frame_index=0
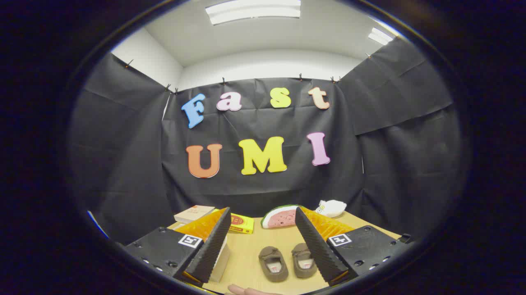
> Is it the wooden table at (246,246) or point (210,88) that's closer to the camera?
the wooden table at (246,246)
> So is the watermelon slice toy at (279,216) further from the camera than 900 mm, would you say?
no
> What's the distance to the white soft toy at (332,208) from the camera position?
611 mm
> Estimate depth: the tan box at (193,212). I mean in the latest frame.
627 mm
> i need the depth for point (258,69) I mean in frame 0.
1375 mm
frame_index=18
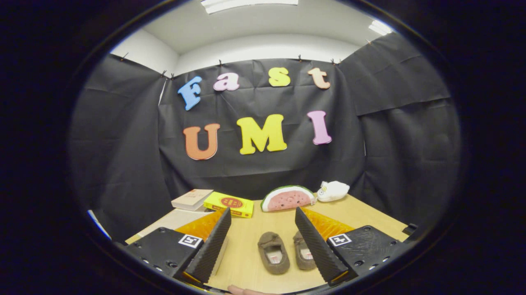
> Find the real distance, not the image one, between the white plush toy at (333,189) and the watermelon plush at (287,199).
256 mm
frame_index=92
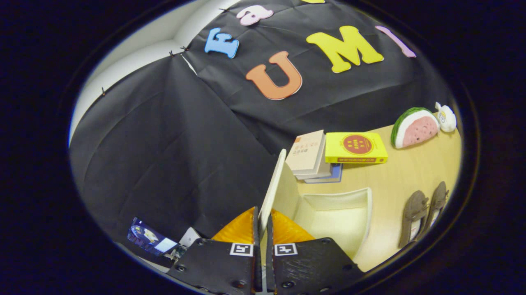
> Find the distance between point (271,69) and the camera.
678 mm
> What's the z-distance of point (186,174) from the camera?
712 mm
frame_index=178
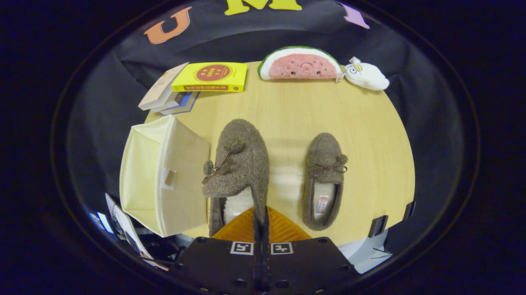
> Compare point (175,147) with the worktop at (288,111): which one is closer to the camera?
point (175,147)
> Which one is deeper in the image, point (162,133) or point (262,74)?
point (262,74)
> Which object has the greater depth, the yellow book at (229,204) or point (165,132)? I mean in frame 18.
point (165,132)
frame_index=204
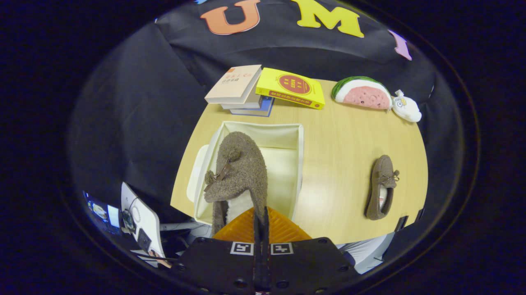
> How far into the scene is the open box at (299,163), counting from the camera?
231 mm
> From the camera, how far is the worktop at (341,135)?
412 mm
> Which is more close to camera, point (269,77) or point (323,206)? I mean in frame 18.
point (323,206)
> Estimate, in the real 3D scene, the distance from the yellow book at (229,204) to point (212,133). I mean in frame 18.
652 mm
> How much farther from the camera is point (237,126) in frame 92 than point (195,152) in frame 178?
679 mm
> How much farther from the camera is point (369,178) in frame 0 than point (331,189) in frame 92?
391 mm
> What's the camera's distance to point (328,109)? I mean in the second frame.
995 mm
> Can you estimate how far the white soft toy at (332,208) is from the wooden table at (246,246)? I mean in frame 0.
509 mm
